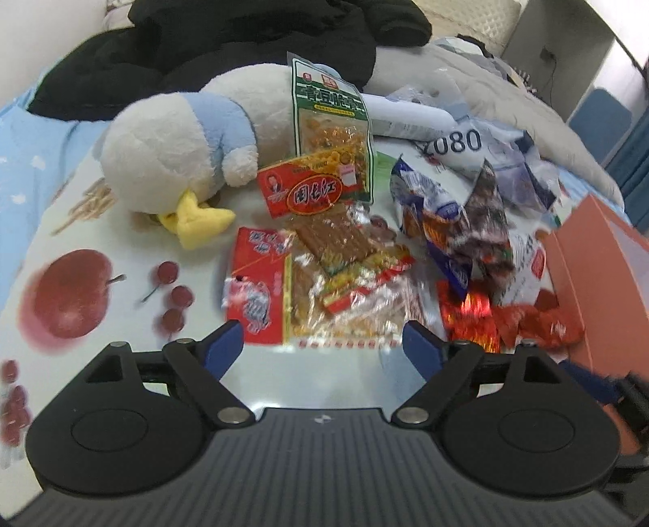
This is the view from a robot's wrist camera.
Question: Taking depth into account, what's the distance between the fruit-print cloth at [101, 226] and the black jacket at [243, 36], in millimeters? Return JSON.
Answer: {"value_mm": 347}

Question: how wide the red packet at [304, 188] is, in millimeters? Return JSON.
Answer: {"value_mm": 53}

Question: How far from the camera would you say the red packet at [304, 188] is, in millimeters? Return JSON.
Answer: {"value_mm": 261}

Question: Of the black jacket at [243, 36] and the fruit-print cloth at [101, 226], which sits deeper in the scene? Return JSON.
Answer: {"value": "black jacket"}

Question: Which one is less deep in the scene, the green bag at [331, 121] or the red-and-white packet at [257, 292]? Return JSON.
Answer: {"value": "red-and-white packet"}

